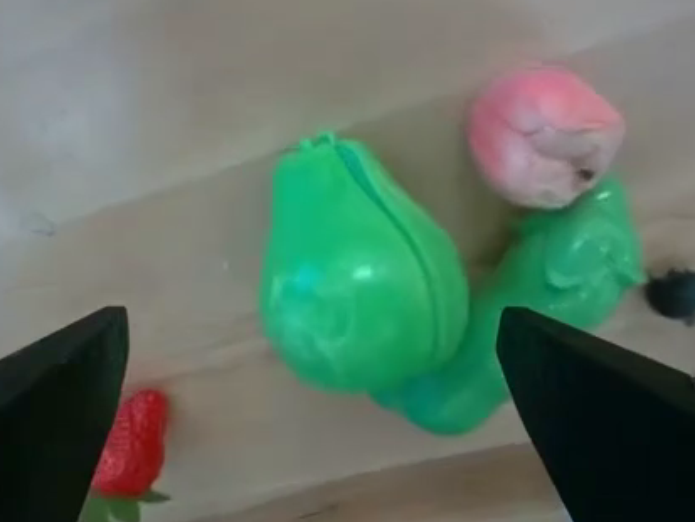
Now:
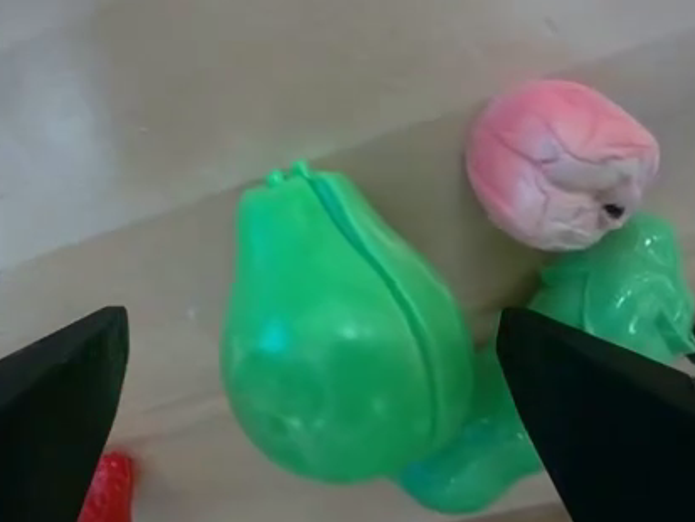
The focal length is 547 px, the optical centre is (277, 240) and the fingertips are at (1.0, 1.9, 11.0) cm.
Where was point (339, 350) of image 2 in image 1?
[360, 288]
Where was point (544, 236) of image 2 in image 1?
[526, 194]
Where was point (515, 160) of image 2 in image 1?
[506, 132]
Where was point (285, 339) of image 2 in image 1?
[316, 276]
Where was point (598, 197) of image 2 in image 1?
[573, 163]
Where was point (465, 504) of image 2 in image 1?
[454, 426]
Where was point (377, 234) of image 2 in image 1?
[394, 194]
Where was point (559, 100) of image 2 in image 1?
[544, 83]
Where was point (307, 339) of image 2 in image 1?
[334, 277]
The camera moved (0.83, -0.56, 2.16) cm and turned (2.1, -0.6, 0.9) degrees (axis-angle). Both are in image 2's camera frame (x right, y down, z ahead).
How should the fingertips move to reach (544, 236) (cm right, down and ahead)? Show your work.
Match in image 1: (526, 194)
Lens distortion: small
Corrected for the turn = (526, 194) rotated by (-2.1, 0.6, -0.9) degrees = (532, 210)
Shift in y = 210 − 236 = -26 px
Pixels from centre = 210 − 240 = -30 px
Depth = (focal length × move down − pixels from centre × move ahead) ÷ shift = (547 × (-0.56) − (-30) × 2.16) ÷ (-26) = (-306.32 − (-64.8)) ÷ (-26) = -241.52 ÷ (-26) = 9.3 cm
Right of the camera = (x − centre x) × depth ÷ focal length = (544 − 277) × 9.3 ÷ 547 = 4.5 cm
Down from the camera = (y − centre y) × depth ÷ focal length = (236 − 240) × 9.3 ÷ 547 = -0.1 cm
From the fingertips = (right, down, depth) − fingertips = (4.5, -0.1, 9.3) − (1.0, 1.9, 11.0) = (3.5, -2.0, -1.7) cm
Would the fingertips close on that exact spot? no
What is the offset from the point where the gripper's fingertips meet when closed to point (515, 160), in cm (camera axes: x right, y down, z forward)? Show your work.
Match in image 1: (506, 132)
Lens distortion: small
Corrected for the turn = (506, 132) rotated by (-2.1, 0.6, -0.9) degrees = (510, 149)
Shift in y = 149 − 160 = -11 px
Pixels from centre = 149 − 240 = -91 px
Depth = (focal length × move down − pixels from centre × move ahead) ÷ shift = (547 × (-0.56) − (-91) × 2.16) ÷ (-11) = (-306.32 − (-196.56)) ÷ (-11) = -109.76 ÷ (-11) = 10.0 cm
Right of the camera = (x − centre x) × depth ÷ focal length = (515 − 277) × 10.0 ÷ 547 = 4.4 cm
Down from the camera = (y − centre y) × depth ÷ focal length = (160 − 240) × 10.0 ÷ 547 = -1.5 cm
From the fingertips = (right, down, depth) − fingertips = (4.4, -1.5, 10.0) − (1.0, 1.9, 11.0) = (3.4, -3.4, -1.0) cm
Would the fingertips close on that exact spot? no
